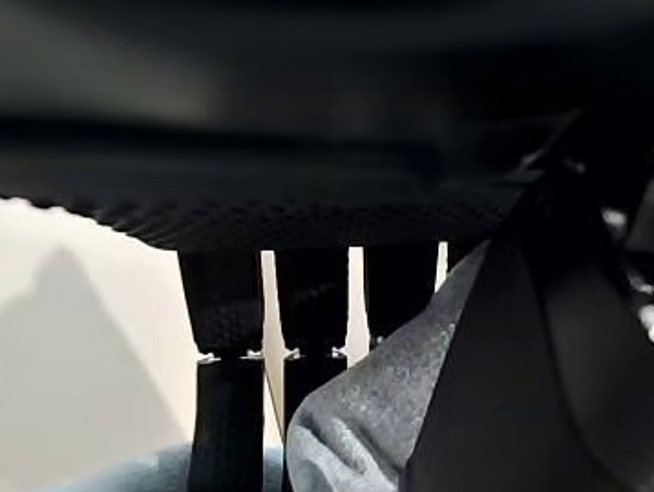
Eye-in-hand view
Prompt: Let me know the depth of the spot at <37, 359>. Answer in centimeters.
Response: approximately 21.9 centimetres

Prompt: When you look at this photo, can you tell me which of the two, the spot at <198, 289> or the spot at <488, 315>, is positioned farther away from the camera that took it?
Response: the spot at <198, 289>

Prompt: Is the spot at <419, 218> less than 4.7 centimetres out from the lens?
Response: nope

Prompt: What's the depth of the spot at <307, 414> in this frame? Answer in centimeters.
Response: approximately 9.6 centimetres

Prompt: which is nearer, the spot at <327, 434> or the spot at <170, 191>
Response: the spot at <170, 191>

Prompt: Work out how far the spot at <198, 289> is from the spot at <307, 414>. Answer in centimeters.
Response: approximately 3.7 centimetres

